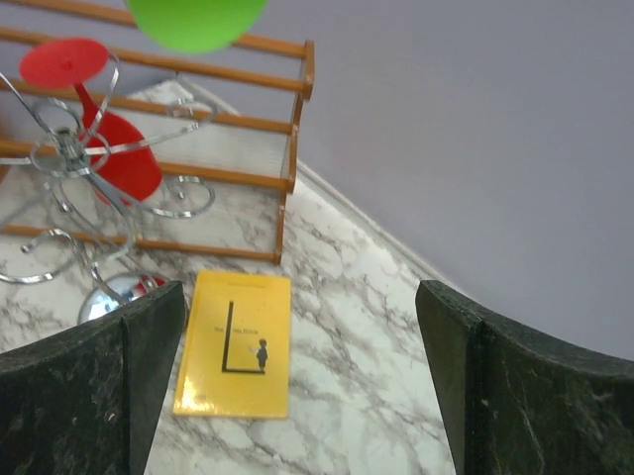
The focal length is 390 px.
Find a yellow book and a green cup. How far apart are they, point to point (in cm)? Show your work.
Yellow book: at (234, 366), depth ≈ 54.2 cm
Green cup: at (192, 27), depth ≈ 21.5 cm
Offset across the image ≈ 30.0 cm
Depth offset = 54.2 − 21.5 = 32.7 cm
Straight-line distance = √(offset across the image² + depth offset²) = √(30.0² + 32.7²) = 44.4 cm
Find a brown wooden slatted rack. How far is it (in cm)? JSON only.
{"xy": [300, 86], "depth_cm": 48.5}
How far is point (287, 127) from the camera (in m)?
0.637
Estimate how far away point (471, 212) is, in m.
0.632
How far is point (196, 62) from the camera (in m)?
0.467
